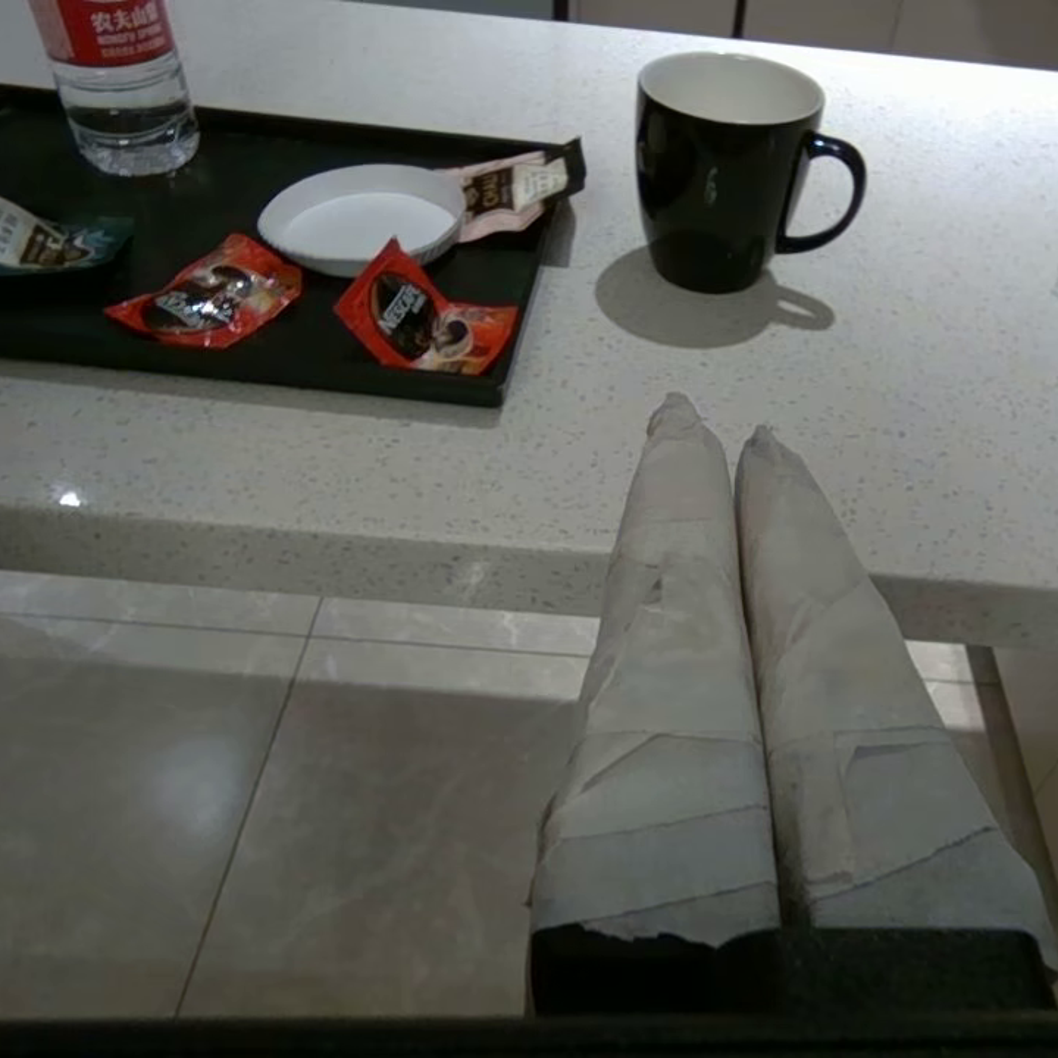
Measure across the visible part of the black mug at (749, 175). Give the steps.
Actual size ≈ 10.9 cm
Endpoints: (744, 54), (754, 282)
Size in pixels = √((754 − 744)² + (282 − 54)²) = 228 px
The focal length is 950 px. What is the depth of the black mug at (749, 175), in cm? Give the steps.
Depth = focal length × actual size ÷ size in pixels = 950 × 10.9 ÷ 228 = 45.4 cm
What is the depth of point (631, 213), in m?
0.541
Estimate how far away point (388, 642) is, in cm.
131.0
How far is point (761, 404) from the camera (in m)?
0.431
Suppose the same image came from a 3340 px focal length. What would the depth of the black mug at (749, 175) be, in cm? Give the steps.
Depth = focal length × actual size ÷ size in pixels = 3340 × 10.9 ÷ 228 = 159.7 cm
